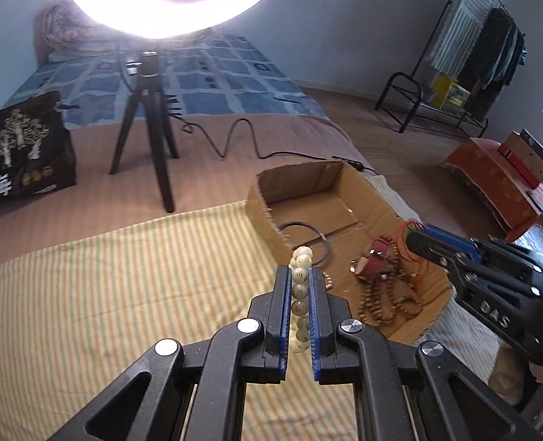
For this image, determine the depth of the cardboard box located at [296, 181].
Answer:
0.37m
How far from the cardboard box located at [296, 181] is the black tripod located at [156, 131]?
Answer:
0.20m
How much extra depth does the black tripod located at [156, 131] have over pixel [248, 327]?
Answer:
0.21m
Of pixel [203, 355] and the striped cloth located at [104, 301], is the latter farther from the camera?
Answer:
Yes
which one is more distant the red pouch located at [377, 262] or the clothes rack located at [467, 65]
Answer:
The clothes rack
what is the distance from camera to pixel [124, 164] minus the distance to pixel [376, 372]
Answer:
0.32m
